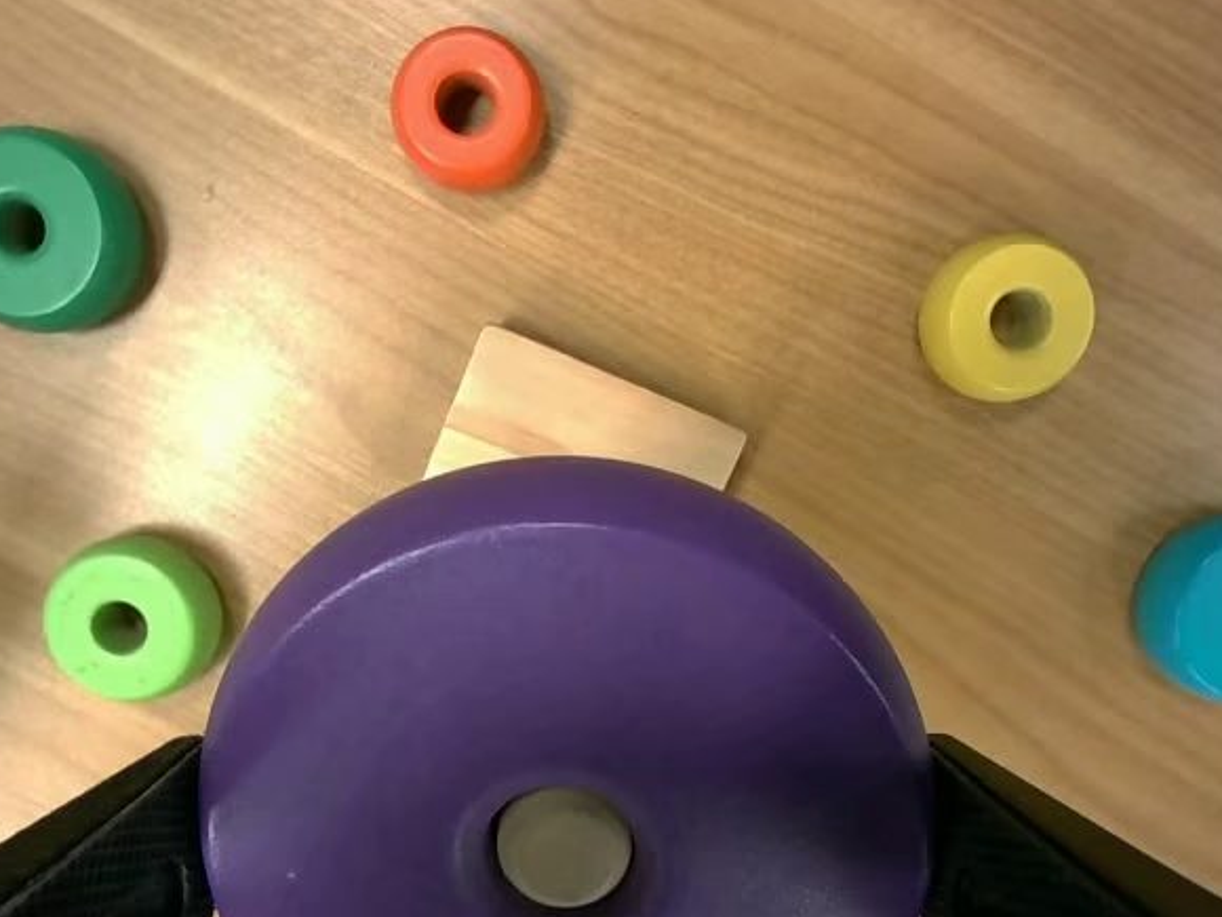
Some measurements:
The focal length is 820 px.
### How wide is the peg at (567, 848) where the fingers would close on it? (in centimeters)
Maybe 1.3 centimeters.

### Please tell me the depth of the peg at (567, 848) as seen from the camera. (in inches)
That's 3.1 inches.

